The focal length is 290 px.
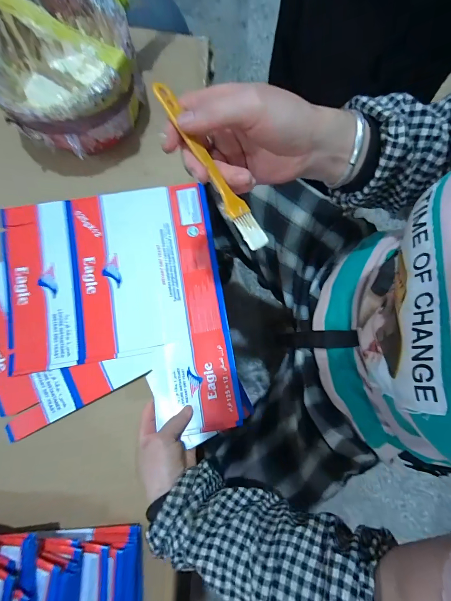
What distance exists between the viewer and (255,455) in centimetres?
38.3

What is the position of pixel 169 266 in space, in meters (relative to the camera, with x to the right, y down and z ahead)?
(-0.078, -0.045, 0.418)

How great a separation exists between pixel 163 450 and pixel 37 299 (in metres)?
0.276

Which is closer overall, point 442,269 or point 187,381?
point 442,269

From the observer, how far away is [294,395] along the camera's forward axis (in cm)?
41.9

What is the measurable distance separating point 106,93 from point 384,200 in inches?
14.19

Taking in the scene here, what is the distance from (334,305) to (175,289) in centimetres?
21.9

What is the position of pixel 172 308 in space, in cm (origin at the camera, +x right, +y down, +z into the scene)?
(-7.3, 1.3, 40.4)

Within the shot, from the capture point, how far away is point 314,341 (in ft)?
1.209

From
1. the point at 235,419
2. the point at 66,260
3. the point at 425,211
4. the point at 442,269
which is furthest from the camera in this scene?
the point at 66,260

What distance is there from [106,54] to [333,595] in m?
0.596

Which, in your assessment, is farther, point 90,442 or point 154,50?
point 154,50

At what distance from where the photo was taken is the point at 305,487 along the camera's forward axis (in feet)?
1.190

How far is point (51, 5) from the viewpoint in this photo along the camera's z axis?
0.436 metres

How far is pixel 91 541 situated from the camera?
32.7 centimetres

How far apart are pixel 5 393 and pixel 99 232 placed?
0.817 ft

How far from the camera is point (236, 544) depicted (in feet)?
0.782

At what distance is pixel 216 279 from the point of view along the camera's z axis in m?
0.410

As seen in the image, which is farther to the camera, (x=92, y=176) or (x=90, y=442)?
(x=92, y=176)

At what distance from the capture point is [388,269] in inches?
11.87

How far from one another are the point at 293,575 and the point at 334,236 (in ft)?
1.328

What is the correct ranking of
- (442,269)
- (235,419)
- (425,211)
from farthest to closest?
(235,419) → (425,211) → (442,269)

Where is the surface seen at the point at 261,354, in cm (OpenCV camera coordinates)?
(15.1, 22.5, 114.3)
